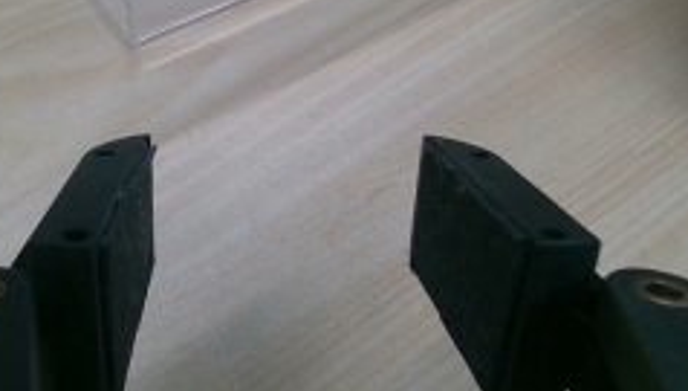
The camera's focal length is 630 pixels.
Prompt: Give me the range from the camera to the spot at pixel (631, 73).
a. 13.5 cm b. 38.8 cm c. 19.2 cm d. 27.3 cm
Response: c

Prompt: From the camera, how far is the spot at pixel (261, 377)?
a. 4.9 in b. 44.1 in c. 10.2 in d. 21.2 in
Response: a

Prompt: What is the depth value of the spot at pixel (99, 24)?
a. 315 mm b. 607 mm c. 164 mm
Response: c

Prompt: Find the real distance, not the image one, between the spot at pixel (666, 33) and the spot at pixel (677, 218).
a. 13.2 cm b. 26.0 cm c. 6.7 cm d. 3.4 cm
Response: c

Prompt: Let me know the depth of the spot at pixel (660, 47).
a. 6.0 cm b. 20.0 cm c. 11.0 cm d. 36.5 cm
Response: b

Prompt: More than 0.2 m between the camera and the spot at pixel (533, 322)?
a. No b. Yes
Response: a

